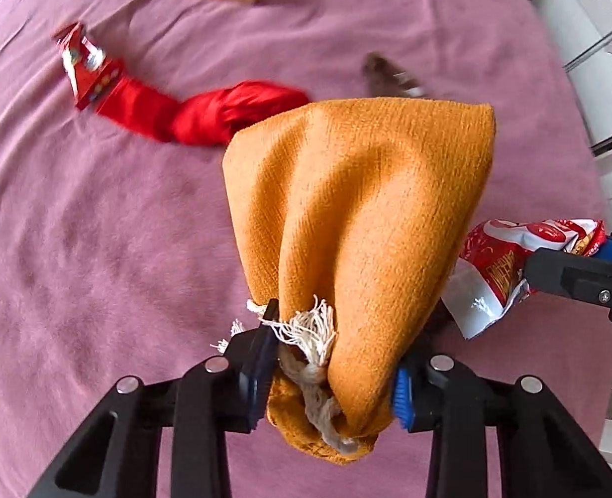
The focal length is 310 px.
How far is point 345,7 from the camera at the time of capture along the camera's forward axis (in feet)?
0.79

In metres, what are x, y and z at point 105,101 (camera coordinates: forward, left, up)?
(0.151, 0.133, 0.092)

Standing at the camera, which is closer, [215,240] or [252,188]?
[252,188]

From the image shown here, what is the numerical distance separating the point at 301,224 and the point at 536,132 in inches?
14.00

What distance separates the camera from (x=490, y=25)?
294mm

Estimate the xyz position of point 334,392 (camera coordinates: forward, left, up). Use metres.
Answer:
(0.095, -0.009, -0.049)

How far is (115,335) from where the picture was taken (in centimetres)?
16.6

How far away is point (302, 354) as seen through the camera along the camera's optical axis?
0.320ft

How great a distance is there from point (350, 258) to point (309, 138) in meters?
0.04

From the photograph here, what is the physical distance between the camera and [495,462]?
0.19m

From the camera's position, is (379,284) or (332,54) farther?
(332,54)

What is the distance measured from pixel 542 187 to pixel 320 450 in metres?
0.33

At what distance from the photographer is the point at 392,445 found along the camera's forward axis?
0.18 metres

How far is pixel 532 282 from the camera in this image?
0.346ft

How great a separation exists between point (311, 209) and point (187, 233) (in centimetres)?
12.9

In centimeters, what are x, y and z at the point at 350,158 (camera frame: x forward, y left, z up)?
(7.8, -1.2, 2.4)

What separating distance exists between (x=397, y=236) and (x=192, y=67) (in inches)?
8.91

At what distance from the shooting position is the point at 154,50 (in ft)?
0.66

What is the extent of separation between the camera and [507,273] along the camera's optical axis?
0.11 metres

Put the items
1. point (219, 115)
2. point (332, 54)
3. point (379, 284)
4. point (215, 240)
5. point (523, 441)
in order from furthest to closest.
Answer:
point (332, 54) → point (215, 240) → point (219, 115) → point (379, 284) → point (523, 441)

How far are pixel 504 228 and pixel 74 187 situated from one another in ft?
0.89

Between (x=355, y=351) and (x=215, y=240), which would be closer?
(x=355, y=351)

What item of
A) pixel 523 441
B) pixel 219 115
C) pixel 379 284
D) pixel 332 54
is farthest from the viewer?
pixel 332 54
